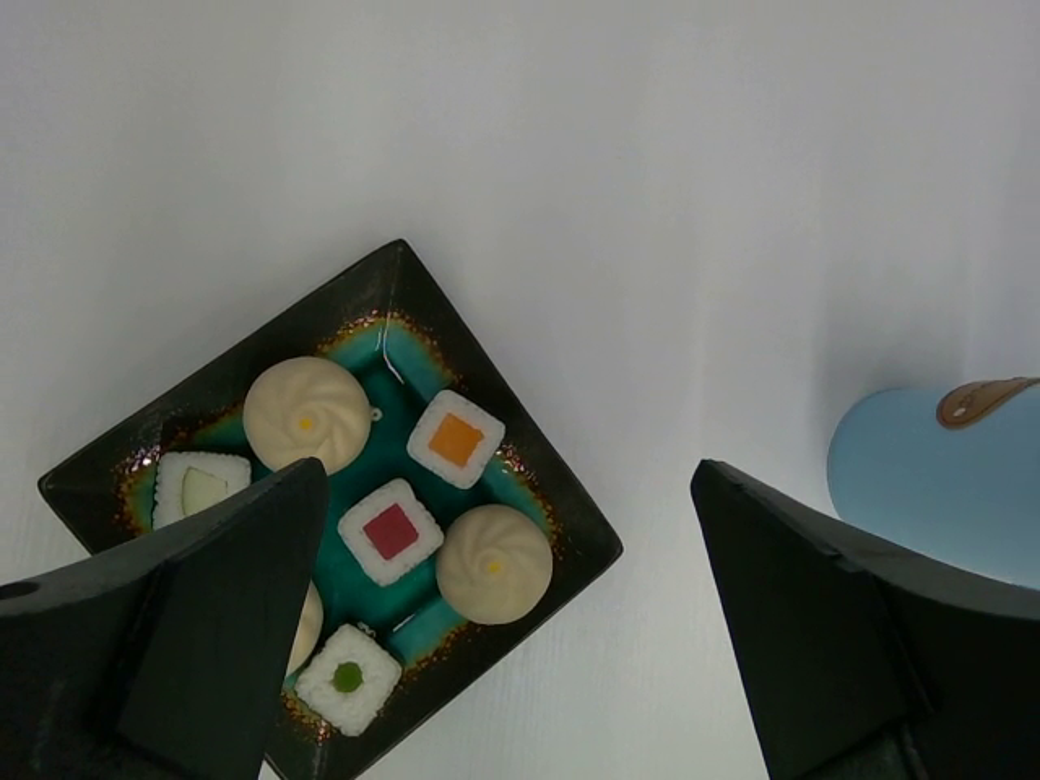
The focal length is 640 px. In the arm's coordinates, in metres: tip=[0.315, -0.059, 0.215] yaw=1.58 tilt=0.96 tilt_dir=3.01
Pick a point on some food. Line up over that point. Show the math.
Food: at (309, 410)
Spot straight below the gripper: (447, 459)
Offset right in the image ≈ -0.065 m
Offset up in the image ≈ 0.022 m
Image right, in the arm's axes = (cos(yaw), sin(yaw)) = (cos(1.58), sin(1.58)) = (-0.009, 1.000)
Image up, in the arm's axes = (-sin(yaw), cos(yaw)) = (-1.000, -0.009)
Move = offset right × image right + offset up × image up = -0.065 × (-0.009, 1.000) + 0.022 × (-1.000, -0.009) = (-0.021, -0.065) m
Goal = tip + move = (0.315, -0.059) + (-0.021, -0.065) = (0.294, -0.124) m
Length of the move = √((-0.021)² + (-0.065)²) = 0.068 m
Lined up to begin with (within 0.02 m)? 0.068 ≥ 0.02, so no
